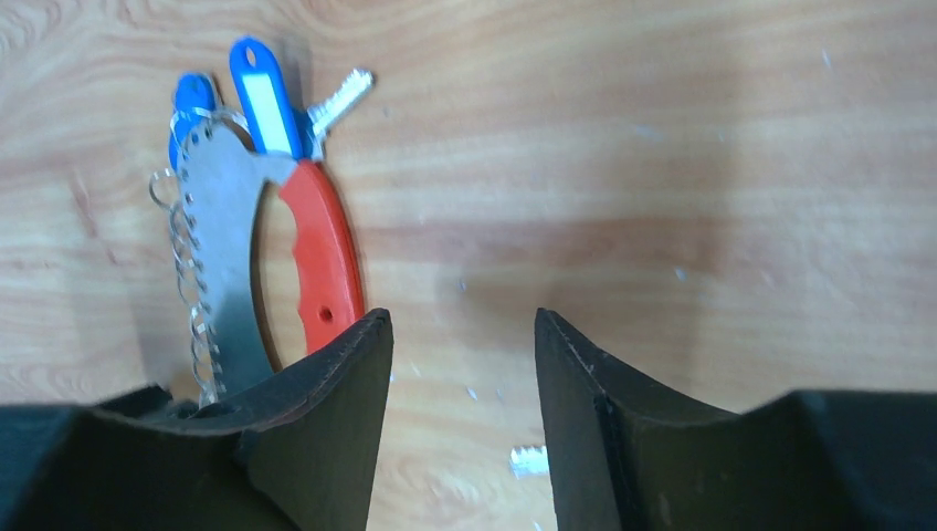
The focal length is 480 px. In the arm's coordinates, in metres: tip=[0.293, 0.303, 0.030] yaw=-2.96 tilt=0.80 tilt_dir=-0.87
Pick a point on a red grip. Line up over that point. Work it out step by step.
Red grip: at (323, 249)
Where the gripper would land: (468, 306)
Offset right in the picture ≈ -0.057 m
Offset up in the picture ≈ 0.017 m
Picture right, in the arm's axes = (cos(yaw), sin(yaw)) = (cos(-2.96), sin(-2.96)) = (-0.984, -0.181)
Picture up, in the arm's axes = (-sin(yaw), cos(yaw)) = (0.181, -0.984)
Move = offset right × picture right + offset up × picture up = -0.057 × (-0.984, -0.181) + 0.017 × (0.181, -0.984) = (0.059, -0.006) m
New position = tip + move = (0.293, 0.303) + (0.059, -0.006) = (0.352, 0.297) m
Length of the move = √(0.059² + (-0.006)²) = 0.059 m
Lined up to begin with (within 0.02 m)? 0.059 ≥ 0.02, so no
